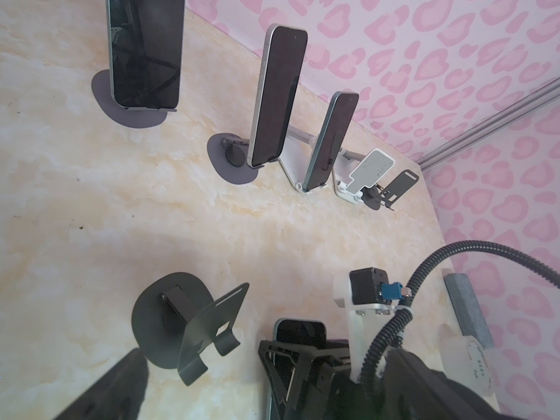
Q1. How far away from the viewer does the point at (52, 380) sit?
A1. 18.5 centimeters

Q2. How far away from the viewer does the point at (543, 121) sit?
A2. 69.6 centimeters

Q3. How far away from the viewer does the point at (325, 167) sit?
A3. 44.0 centimeters

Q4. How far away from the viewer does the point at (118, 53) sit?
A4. 24.1 centimeters

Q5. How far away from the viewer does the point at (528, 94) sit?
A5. 70.6 centimeters

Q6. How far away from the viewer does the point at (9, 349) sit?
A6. 17.7 centimeters

